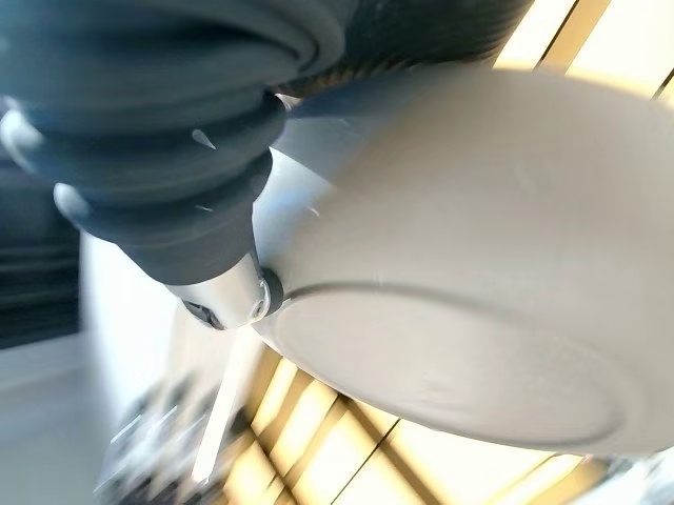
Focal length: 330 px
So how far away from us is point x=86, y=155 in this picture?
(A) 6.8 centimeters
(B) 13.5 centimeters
(A) 6.8 centimeters
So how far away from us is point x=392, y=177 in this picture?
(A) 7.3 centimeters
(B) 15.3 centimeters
(B) 15.3 centimeters
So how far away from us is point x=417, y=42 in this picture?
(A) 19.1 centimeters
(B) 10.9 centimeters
(B) 10.9 centimeters
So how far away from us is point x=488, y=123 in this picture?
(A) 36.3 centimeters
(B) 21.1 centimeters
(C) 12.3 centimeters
(C) 12.3 centimeters
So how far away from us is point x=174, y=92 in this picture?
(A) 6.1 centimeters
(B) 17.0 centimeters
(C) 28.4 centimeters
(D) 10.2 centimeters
(A) 6.1 centimeters
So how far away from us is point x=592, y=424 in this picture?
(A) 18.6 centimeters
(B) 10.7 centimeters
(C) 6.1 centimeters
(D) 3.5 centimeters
(A) 18.6 centimeters
